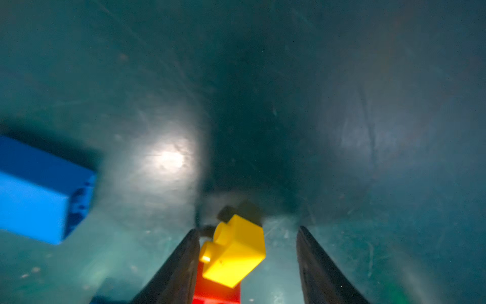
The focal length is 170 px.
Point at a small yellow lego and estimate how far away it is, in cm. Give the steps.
Position in the image: (230, 255)
Edge pixels: (213, 237), (253, 268)
Size in the image = √((253 - 213)² + (268 - 237)²) = 51 px
Actual size ≈ 2.4 cm
Depth = focal length · actual size / size in the image = 170 · 2.4 / 51 = 8.0 cm
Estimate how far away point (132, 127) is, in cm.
7.4
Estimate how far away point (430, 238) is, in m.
0.109
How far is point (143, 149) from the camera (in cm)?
7.8
